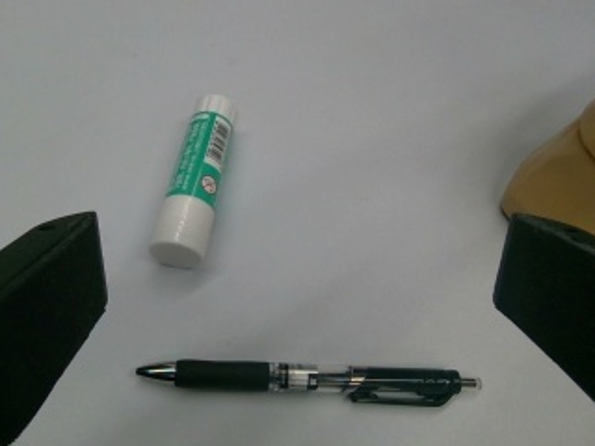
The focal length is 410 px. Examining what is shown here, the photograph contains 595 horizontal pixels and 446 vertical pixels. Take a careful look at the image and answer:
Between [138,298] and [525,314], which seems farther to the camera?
[138,298]

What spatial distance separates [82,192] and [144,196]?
0.101 feet

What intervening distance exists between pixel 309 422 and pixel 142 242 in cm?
11.3

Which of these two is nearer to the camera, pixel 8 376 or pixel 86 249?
pixel 8 376

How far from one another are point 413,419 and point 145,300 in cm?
13.0

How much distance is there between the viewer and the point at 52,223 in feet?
0.27

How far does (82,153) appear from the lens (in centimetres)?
21.3

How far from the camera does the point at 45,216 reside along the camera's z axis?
19.1 centimetres

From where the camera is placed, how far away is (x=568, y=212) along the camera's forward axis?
0.22 m

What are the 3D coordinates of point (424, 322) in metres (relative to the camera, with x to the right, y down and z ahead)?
(0.063, 0.049, 0.204)

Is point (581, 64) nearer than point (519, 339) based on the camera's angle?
No

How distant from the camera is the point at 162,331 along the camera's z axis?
17.5cm

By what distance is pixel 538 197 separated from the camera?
225 millimetres

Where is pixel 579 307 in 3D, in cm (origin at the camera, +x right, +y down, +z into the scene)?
(5.3, 1.6, 7.8)

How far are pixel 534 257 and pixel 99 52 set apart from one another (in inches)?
10.67

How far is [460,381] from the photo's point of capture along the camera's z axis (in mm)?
183

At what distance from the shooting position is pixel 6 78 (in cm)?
22.9

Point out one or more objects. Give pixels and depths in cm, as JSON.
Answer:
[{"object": "black retractable pen", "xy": [307, 380], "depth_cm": 16.9}]
